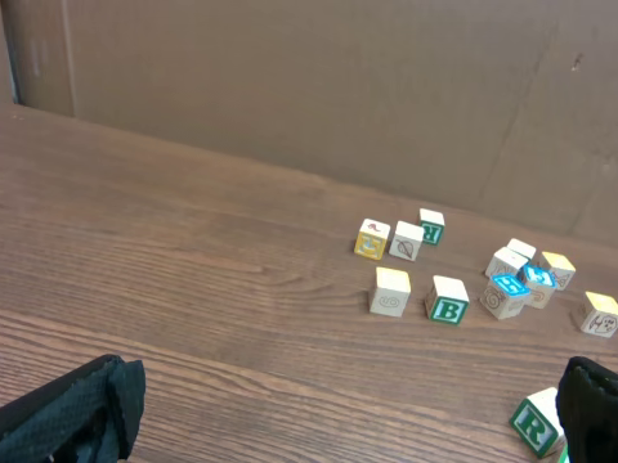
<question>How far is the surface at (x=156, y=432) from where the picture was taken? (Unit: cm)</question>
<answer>~25.4 cm</answer>
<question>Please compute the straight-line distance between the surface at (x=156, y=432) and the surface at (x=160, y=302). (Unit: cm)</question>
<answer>~11.7 cm</answer>
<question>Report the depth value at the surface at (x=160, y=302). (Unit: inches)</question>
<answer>~13.7 in</answer>
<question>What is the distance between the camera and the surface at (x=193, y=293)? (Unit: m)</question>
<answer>~0.364 m</answer>
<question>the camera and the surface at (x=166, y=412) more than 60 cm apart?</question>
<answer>No</answer>
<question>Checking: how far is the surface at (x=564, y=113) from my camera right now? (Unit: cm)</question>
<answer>~53.5 cm</answer>
